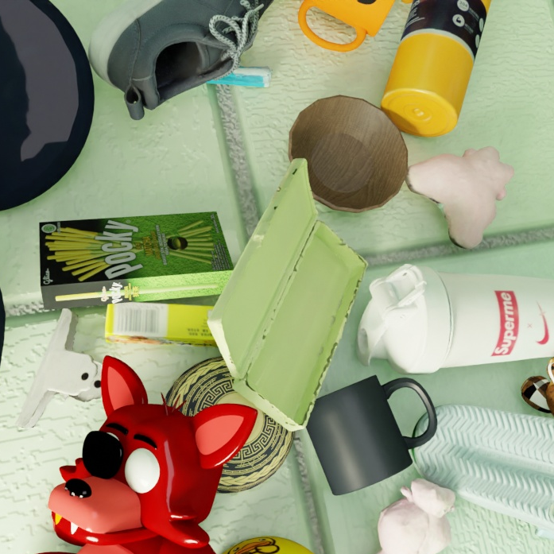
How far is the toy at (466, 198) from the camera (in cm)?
69.8
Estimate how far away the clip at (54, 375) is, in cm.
58.8
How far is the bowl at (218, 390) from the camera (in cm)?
58.6
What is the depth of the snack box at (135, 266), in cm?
59.8
